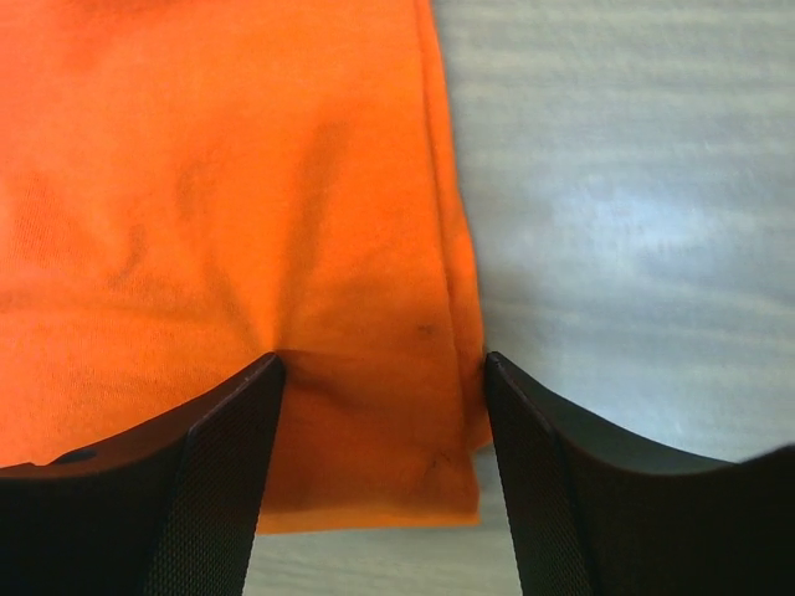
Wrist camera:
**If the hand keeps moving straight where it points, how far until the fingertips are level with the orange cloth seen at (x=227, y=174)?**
Still 4 cm.

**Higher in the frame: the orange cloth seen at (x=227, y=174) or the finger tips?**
The orange cloth seen at (x=227, y=174) is higher in the frame.

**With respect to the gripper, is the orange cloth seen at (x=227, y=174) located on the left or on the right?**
Left.

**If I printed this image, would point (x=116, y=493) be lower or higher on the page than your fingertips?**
In the image, point (x=116, y=493) appears lower than the fingertips.

